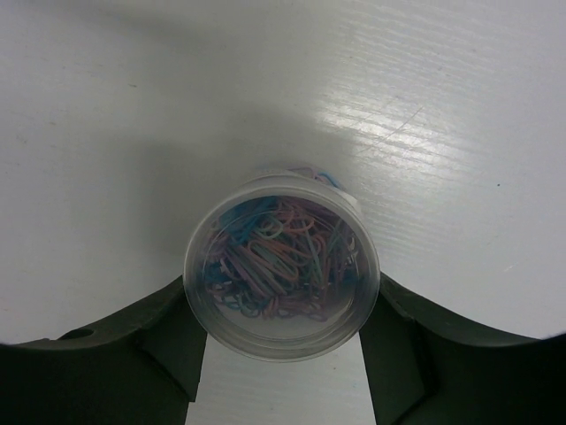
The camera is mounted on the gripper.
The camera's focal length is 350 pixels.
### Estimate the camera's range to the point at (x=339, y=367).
Roughly 17.9 centimeters.

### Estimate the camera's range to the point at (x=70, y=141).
Roughly 14.1 centimeters.

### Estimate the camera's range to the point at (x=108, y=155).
Roughly 14.3 centimeters.

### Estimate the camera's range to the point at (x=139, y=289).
Roughly 16.3 centimeters.

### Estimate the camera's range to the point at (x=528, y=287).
Roughly 16.4 centimeters.

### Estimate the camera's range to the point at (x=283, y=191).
Roughly 10.7 centimeters.

